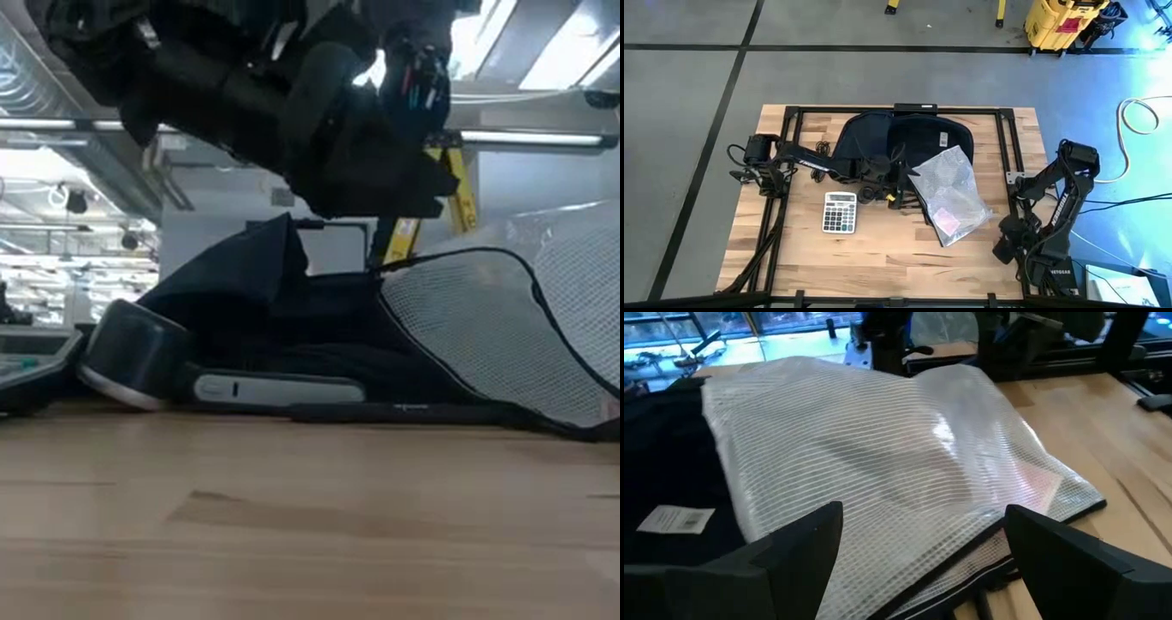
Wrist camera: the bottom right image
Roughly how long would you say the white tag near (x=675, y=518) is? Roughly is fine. 3 in
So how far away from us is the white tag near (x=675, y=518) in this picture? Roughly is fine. 11 in
